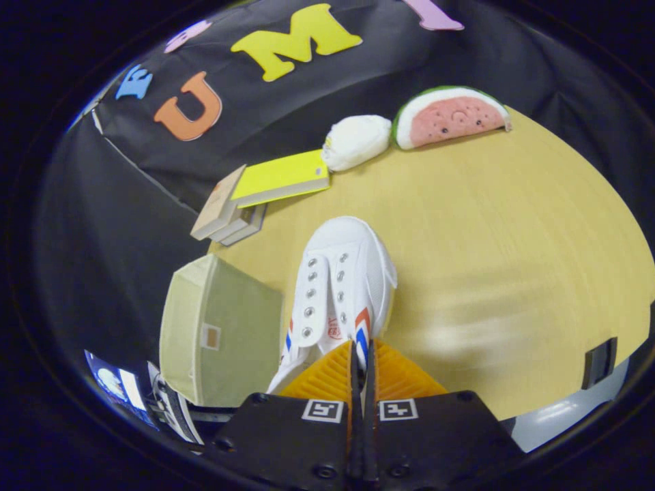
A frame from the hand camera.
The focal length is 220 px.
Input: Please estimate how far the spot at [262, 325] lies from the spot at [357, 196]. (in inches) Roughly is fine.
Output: 14
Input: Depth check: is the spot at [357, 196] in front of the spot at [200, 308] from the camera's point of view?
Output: no
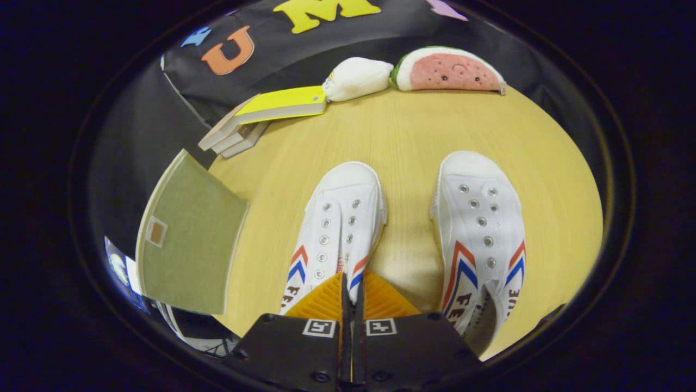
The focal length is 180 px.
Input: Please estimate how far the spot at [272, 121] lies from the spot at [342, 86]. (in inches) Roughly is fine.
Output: 14
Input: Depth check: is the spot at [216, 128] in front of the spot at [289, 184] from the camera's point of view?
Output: no
